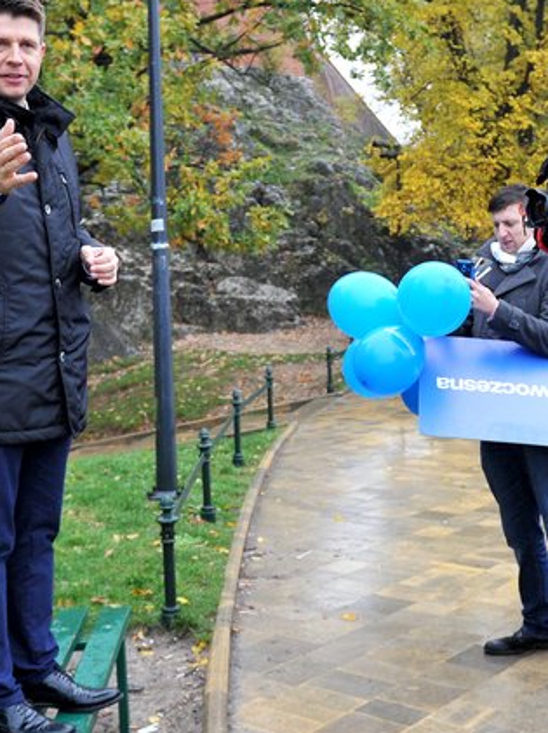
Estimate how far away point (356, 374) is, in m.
4.75
